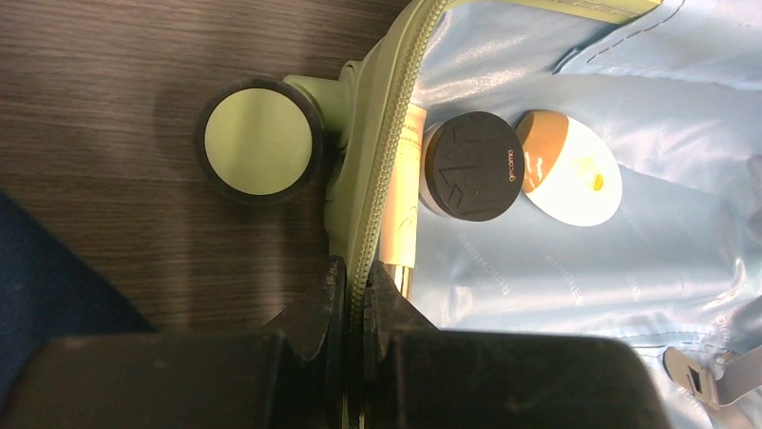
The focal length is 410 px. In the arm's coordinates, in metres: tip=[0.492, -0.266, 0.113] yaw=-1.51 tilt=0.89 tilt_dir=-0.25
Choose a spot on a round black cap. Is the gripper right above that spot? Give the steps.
Round black cap: at (475, 153)
Where the gripper would land: (299, 247)
Offset right in the image ≈ 0.090 m
Offset up in the image ≈ 0.052 m
Image right, in the arm's axes = (cos(yaw), sin(yaw)) = (cos(-1.51), sin(-1.51)) = (0.061, -0.998)
Image up, in the arm's axes = (-sin(yaw), cos(yaw)) = (0.998, 0.061)
Move = offset right * image right + offset up * image up = 0.090 * (0.061, -0.998) + 0.052 * (0.998, 0.061) = (0.057, -0.087) m
New position = tip + move = (0.492, -0.266) + (0.057, -0.087) = (0.549, -0.353) m
Distance to move = sqrt(0.057^2 + (-0.087)^2) = 0.104 m
Lined up (within 0.02 m)? 0.104 >= 0.02, so no
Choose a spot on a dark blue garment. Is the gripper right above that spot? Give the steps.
Dark blue garment: at (32, 298)
Where the gripper would land: (299, 247)
Offset right in the image ≈ -0.123 m
Offset up in the image ≈ -0.019 m
Image right, in the arm's axes = (cos(yaw), sin(yaw)) = (cos(-1.51), sin(-1.51)) = (0.061, -0.998)
Image up, in the arm's axes = (-sin(yaw), cos(yaw)) = (0.998, 0.061)
Move = offset right * image right + offset up * image up = -0.123 * (0.061, -0.998) + (-0.019) * (0.998, 0.061) = (-0.026, 0.122) m
New position = tip + move = (0.492, -0.266) + (-0.026, 0.122) = (0.466, -0.144) m
Distance to move = sqrt((-0.026)^2 + 0.122^2) = 0.125 m
Lined up (within 0.02 m)? 0.125 >= 0.02, so no
